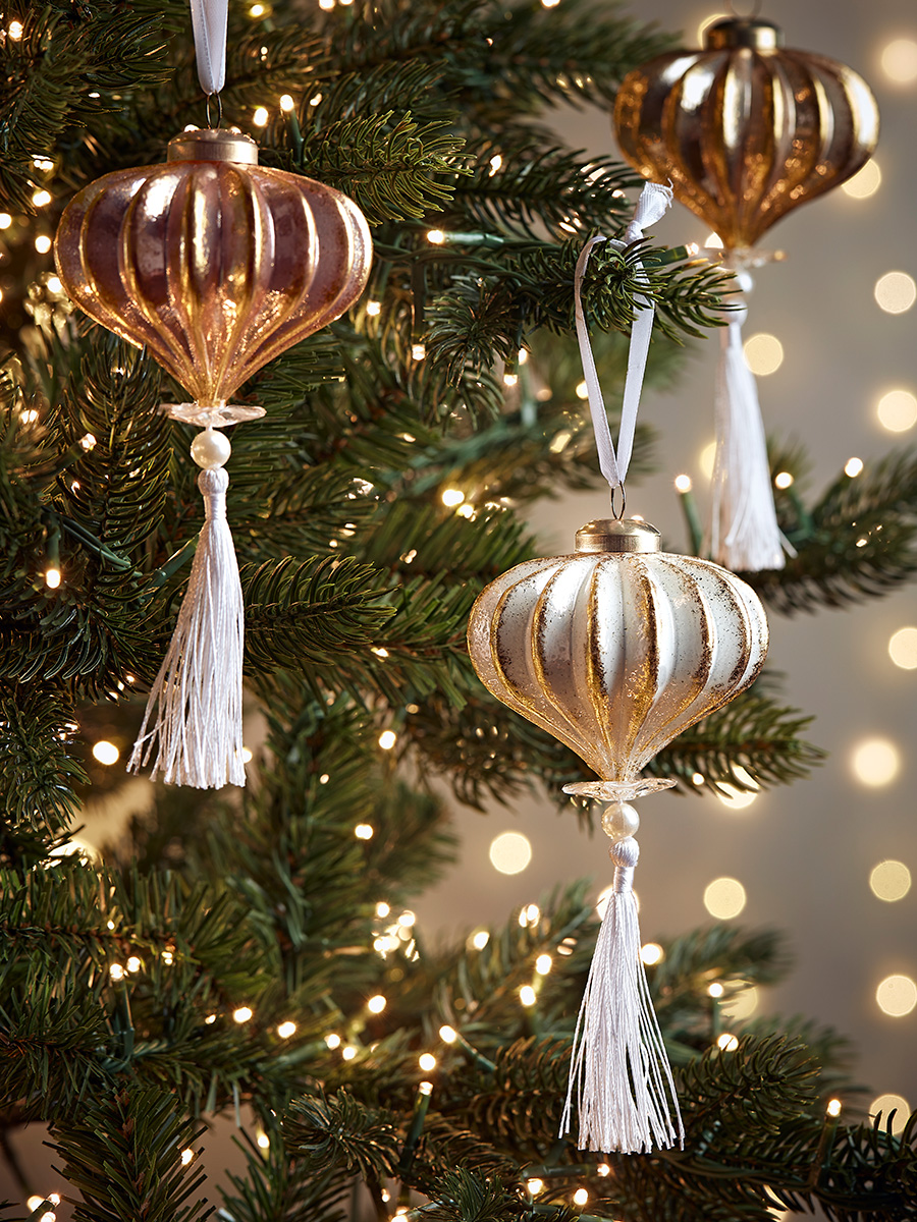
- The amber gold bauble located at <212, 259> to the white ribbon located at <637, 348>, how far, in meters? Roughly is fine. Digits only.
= 0.12
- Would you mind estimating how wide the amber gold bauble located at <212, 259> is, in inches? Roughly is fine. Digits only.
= 3
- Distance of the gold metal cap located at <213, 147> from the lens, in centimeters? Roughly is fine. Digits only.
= 44
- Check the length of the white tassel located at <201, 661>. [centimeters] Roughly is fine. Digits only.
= 9
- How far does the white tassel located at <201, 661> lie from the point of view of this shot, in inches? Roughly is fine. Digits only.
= 18
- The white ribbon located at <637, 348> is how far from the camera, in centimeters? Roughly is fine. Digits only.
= 48
